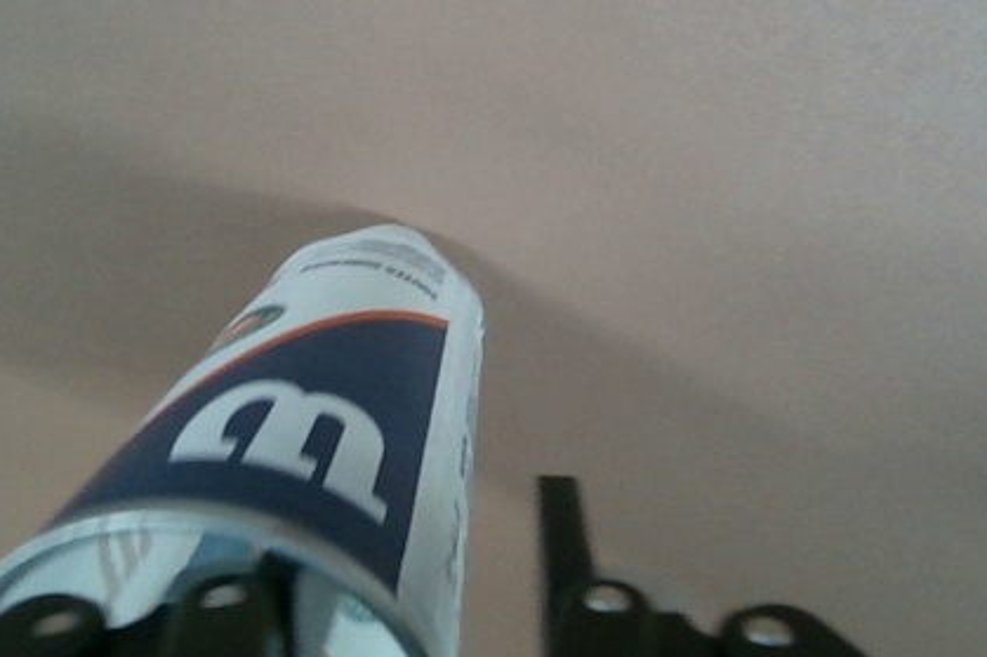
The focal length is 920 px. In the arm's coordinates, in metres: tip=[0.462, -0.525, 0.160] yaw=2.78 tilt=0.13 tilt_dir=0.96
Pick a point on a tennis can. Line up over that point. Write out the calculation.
Tennis can: pixel (326, 422)
Where the gripper would land: (437, 562)
Error right in the image ≈ -0.017 m
Error up in the image ≈ 0.029 m
Image right, in the arm's axes = (cos(yaw), sin(yaw)) = (cos(2.78), sin(2.78)) = (-0.935, 0.354)
Image up, in the arm's axes = (-sin(yaw), cos(yaw)) = (-0.354, -0.935)
Move = error right × image right + error up × image up = -0.017 × (-0.935, 0.354) + 0.029 × (-0.354, -0.935) = (0.006, -0.033) m
New position = tip + move = (0.462, -0.525) + (0.006, -0.033) = (0.468, -0.558) m
Length of the move = √(0.006² + (-0.033)²) = 0.034 m
Lined up already (within 0.02 m)? 0.034 ≥ 0.02, so no
